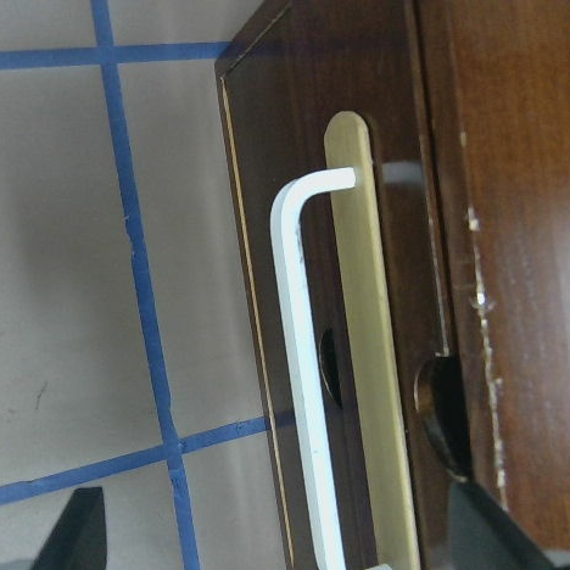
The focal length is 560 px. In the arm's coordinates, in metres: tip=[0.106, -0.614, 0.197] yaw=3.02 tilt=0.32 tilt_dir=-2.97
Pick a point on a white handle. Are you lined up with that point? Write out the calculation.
White handle: pixel (288, 207)
Where the gripper would land: (154, 382)
Offset right in the image ≈ 0.021 m
Offset up in the image ≈ 0.086 m
Image right, in the arm's axes = (cos(yaw), sin(yaw)) = (cos(3.02), sin(3.02)) = (-0.993, 0.121)
Image up, in the arm's axes = (-sin(yaw), cos(yaw)) = (-0.121, -0.993)
Move = offset right × image right + offset up × image up = 0.021 × (-0.993, 0.121) + 0.086 × (-0.121, -0.993) = (-0.031, -0.083) m
New position = tip + move = (0.106, -0.614) + (-0.031, -0.083) = (0.075, -0.697) m
Distance to move = √((-0.031)² + (-0.083)²) = 0.089 m
Lined up (within 0.02 m)? 0.089 ≥ 0.02, so no
